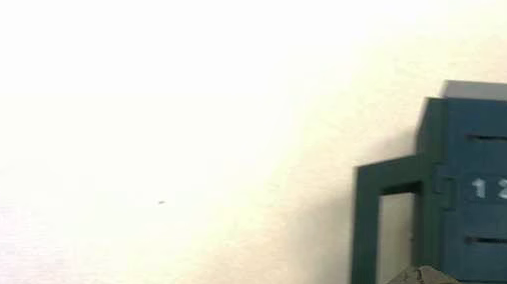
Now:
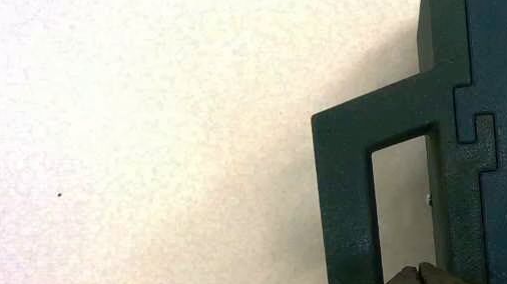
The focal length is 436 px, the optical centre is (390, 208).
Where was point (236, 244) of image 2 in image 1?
[278, 252]
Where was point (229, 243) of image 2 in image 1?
[274, 251]
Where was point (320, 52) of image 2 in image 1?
[356, 137]
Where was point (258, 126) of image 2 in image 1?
[308, 176]
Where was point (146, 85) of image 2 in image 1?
[241, 141]
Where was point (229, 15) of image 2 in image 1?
[304, 108]
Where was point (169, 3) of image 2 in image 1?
[268, 95]
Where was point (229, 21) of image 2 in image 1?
[303, 111]
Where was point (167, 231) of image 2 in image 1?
[233, 236]
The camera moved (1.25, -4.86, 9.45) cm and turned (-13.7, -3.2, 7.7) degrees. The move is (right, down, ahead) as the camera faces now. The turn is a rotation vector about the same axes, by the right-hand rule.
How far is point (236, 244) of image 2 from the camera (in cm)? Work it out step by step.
Same point in image 1: (278, 252)
Lens distortion: small
Corrected for the turn = (278, 252) rotated by (13.7, 3.2, -7.7) degrees = (303, 161)
Shift in y = 161 − 244 = -83 px
Pixels from centre = 161 − 208 = -47 px
Depth = (focal length × move down − pixels from centre × move ahead) / shift = (436 × (-4.86) − (-47) × 9.45) / (-83) = (-2118.96 − (-444.15)) / (-83) = -1674.81 / (-83) = 20.2 cm
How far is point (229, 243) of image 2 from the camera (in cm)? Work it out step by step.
Same point in image 1: (274, 251)
Lens distortion: small
Corrected for the turn = (274, 251) rotated by (13.7, 3.2, -7.7) degrees = (299, 160)
Shift in y = 160 − 243 = -83 px
Pixels from centre = 160 − 208 = -48 px
Depth = (focal length × move down − pixels from centre × move ahead) / shift = (436 × (-4.86) − (-48) × 9.45) / (-83) = (-2118.96 − (-453.6)) / (-83) = -1665.36 / (-83) = 20.1 cm
